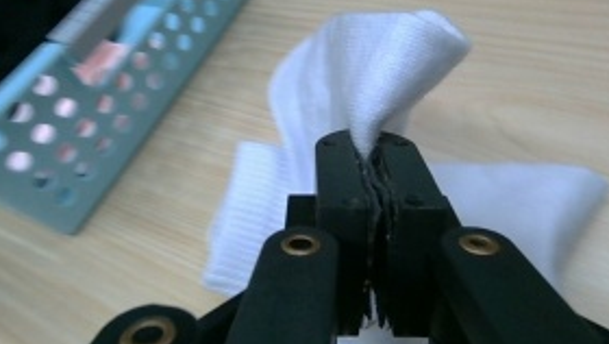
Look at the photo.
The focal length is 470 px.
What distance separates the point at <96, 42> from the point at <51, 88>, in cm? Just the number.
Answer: 2.7
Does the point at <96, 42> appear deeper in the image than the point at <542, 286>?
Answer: Yes.
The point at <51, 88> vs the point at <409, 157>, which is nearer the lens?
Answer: point at <409, 157>
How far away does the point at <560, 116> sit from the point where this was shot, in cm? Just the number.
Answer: 20.7
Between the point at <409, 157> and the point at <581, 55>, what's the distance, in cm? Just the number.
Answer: 17.9
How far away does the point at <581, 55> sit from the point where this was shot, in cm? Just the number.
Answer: 22.1
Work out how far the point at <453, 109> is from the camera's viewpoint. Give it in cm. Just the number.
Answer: 22.3
